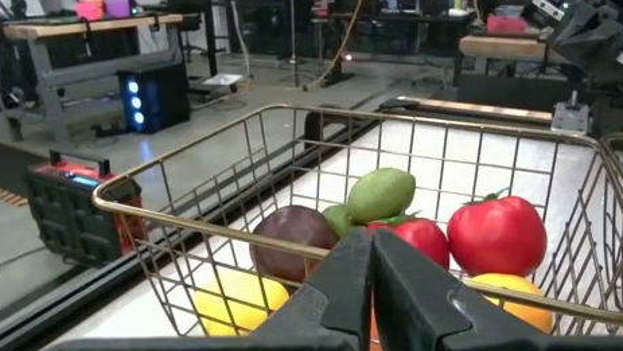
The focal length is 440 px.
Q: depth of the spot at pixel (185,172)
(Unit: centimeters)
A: 276.4 centimeters
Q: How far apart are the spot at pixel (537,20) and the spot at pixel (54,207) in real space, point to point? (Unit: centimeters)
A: 184.7 centimeters
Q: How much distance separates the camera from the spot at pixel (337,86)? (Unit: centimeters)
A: 480.6 centimeters
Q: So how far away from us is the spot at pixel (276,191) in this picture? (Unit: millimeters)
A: 528 millimeters
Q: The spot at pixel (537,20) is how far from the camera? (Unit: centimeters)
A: 53.7 centimeters
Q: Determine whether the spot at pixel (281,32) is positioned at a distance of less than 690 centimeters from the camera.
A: Yes
